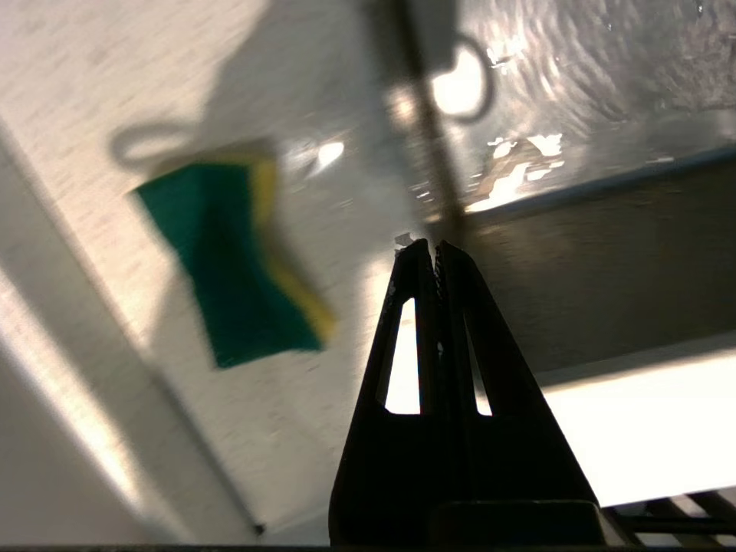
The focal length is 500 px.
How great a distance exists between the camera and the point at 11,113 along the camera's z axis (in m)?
0.219

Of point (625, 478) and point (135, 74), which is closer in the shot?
point (135, 74)

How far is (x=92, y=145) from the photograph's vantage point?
22.4 cm

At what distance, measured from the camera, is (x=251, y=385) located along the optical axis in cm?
26.9

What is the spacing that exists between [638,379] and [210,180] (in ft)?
0.760

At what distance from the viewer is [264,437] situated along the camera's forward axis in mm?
285

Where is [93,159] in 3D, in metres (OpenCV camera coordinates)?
(-0.121, -0.052, 0.226)

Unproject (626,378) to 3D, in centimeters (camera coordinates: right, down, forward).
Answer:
(13.4, 5.3, 25.0)

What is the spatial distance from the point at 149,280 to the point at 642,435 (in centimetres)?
27.4

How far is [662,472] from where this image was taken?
0.921 feet

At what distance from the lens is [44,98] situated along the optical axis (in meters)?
0.217

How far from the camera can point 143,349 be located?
10.39 inches

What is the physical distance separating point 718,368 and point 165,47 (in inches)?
11.91

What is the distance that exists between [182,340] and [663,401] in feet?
0.839

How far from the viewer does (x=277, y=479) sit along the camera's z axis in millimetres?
298
